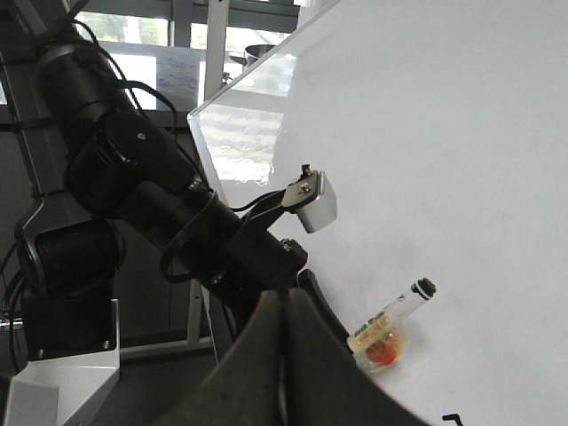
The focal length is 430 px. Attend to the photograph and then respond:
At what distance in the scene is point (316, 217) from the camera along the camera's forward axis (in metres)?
0.30

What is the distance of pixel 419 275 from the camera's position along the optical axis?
0.40 meters

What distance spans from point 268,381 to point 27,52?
0.43m

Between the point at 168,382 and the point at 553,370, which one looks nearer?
the point at 553,370

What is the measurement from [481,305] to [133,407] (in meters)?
1.23

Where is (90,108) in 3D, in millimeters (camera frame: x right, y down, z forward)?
(-144, -69, 320)

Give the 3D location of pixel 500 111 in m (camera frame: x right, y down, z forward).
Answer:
(0.223, -0.097, 0.460)

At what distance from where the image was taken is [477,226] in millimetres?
399

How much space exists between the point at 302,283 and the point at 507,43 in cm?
39.0

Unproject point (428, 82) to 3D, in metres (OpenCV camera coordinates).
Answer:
(0.179, -0.153, 0.555)

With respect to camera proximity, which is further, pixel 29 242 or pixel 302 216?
pixel 29 242

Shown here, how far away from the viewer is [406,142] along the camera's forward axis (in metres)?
0.52

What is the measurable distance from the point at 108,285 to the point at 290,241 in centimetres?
25.5

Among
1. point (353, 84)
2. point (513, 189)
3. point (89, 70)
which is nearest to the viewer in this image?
point (89, 70)

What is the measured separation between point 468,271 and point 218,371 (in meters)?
0.35

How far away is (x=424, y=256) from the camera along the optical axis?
412 mm

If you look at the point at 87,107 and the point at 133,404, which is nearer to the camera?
the point at 87,107

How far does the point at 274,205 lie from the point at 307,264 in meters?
0.19

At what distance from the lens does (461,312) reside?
0.36m

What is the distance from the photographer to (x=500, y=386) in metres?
0.31

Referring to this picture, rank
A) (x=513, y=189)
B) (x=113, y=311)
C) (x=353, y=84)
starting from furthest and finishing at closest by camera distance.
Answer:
(x=353, y=84), (x=113, y=311), (x=513, y=189)

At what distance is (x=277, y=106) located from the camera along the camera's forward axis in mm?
763

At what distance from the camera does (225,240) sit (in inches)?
12.28
